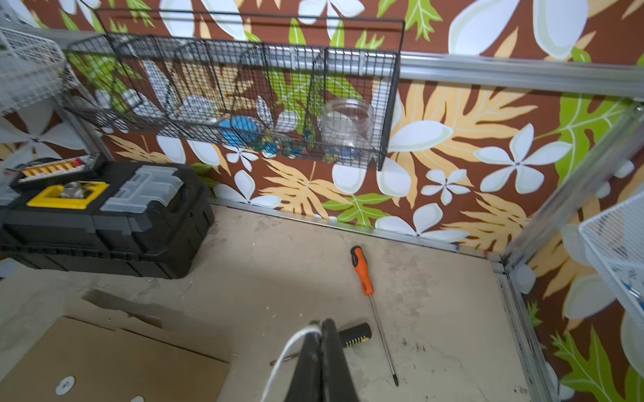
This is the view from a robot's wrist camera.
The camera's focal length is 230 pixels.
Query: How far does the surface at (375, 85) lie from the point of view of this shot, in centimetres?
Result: 41.6 cm
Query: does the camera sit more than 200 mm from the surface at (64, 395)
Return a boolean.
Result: true
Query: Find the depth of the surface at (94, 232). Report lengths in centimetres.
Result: 41.4 cm
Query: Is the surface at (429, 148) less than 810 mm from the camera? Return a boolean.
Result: true
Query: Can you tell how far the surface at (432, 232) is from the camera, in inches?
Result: 24.4 in
